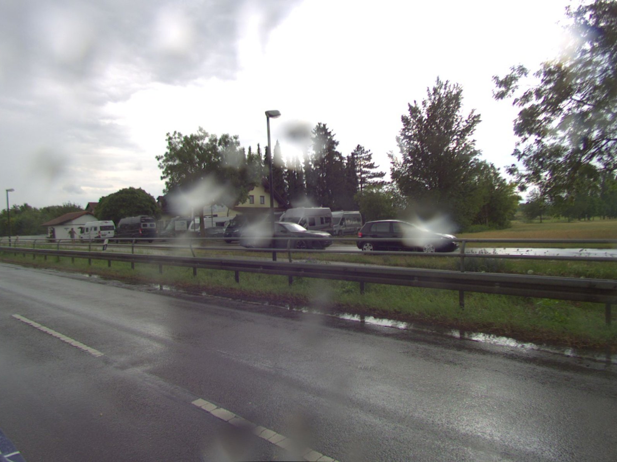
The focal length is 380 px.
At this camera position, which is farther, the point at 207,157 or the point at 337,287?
the point at 207,157

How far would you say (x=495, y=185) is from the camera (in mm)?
55109

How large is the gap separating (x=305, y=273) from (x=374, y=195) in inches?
1238

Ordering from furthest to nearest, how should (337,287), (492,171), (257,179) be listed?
(492,171) > (257,179) > (337,287)

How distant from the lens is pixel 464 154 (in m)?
31.6

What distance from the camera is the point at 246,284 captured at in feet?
34.2

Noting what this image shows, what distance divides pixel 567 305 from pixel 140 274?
11862mm

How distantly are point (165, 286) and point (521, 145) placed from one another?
20.6 meters

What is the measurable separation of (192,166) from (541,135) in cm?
2488

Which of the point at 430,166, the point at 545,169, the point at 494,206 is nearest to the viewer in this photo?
the point at 545,169

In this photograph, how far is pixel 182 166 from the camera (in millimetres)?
32221

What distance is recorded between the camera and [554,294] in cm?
579

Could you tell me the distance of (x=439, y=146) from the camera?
100 feet

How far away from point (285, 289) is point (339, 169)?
61.9 metres

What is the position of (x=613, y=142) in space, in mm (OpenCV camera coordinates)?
(13941, -3971, 18509)

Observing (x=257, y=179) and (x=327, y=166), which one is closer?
(x=257, y=179)

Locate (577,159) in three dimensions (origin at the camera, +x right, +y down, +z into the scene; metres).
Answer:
(12.35, -3.20, 18.51)

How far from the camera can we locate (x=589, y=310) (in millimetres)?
6788

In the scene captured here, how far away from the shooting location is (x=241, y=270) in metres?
9.86

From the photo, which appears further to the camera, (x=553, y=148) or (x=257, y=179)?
(x=257, y=179)

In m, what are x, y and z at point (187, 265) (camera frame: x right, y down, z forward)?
(-3.67, 1.02, 11.43)

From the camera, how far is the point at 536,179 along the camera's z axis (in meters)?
21.2

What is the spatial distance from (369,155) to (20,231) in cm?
6353
